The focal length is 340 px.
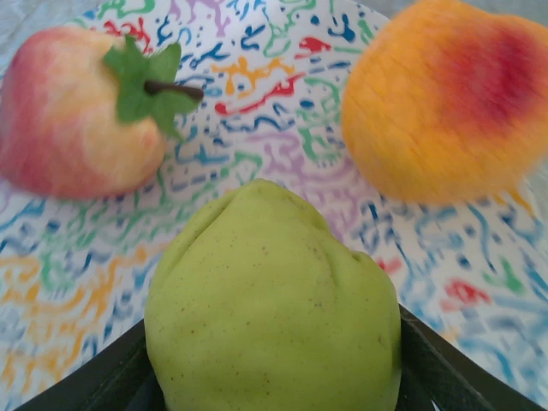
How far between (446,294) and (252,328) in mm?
92

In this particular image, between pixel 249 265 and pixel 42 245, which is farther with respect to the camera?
pixel 42 245

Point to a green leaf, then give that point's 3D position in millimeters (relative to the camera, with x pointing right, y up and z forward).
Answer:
[135, 101], at (-45, 35, 110)

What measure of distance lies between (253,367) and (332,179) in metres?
0.092

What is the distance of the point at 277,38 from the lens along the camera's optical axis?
15.5cm

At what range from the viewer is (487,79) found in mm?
81

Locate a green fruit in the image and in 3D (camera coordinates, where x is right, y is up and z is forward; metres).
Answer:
(274, 309), at (0.000, -0.020, 0.064)

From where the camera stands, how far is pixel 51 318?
13.4 centimetres

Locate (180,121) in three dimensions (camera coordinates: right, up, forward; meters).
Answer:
(-0.042, 0.038, 0.150)

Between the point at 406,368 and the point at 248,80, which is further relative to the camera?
the point at 248,80

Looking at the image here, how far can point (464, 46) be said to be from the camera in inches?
3.26

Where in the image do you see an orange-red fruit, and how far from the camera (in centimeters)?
[446, 94], 8.3 centimeters

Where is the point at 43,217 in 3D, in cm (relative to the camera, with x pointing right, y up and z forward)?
(-10.0, -0.4, 14.5)

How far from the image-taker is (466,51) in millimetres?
82

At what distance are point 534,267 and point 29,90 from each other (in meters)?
0.178

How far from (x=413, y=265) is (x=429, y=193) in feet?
0.132

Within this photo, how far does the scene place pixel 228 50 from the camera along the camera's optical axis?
6.18 inches

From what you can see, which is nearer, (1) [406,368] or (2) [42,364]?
(1) [406,368]

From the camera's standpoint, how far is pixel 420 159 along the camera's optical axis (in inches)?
3.52

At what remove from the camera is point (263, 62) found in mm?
155

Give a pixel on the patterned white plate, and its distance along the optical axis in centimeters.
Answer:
(256, 110), 14.9 centimeters
